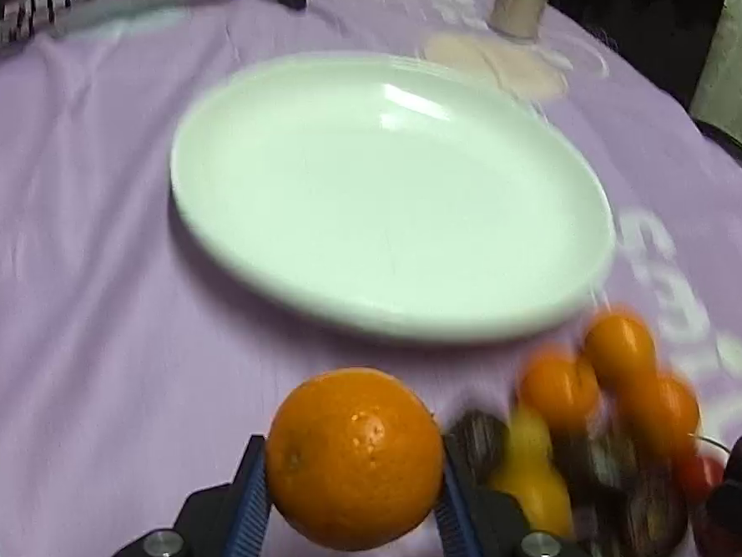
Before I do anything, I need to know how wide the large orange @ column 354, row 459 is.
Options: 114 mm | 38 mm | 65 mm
38 mm
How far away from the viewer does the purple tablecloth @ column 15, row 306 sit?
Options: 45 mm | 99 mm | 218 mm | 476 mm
218 mm
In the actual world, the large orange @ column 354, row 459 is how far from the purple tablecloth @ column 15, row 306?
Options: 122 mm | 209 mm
209 mm
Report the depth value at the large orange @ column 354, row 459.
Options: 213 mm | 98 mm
98 mm
